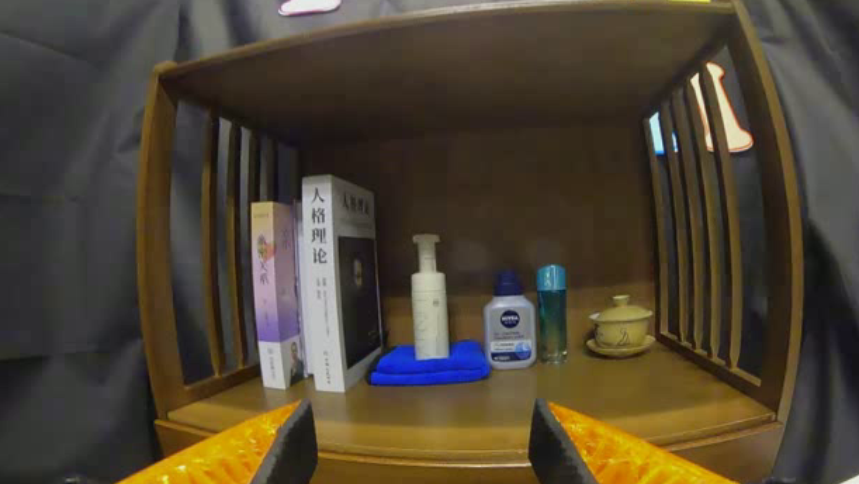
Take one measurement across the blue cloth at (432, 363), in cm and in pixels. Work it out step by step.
True span ~ 12.3 cm
Opposite edges: (375, 368), (485, 359)
Span in the image = sqrt((485 - 375)**2 + (368 - 359)**2) = 110 px
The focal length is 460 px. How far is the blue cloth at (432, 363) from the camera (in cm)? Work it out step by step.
Depth = focal length * true span / span in the image = 460 * 12.3 / 110 = 51.4 cm
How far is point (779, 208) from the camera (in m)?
0.278
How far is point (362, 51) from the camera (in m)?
0.395
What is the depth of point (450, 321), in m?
0.639
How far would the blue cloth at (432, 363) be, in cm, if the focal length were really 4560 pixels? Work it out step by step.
Depth = focal length * true span / span in the image = 4560 * 12.3 / 110 = 509.9 cm
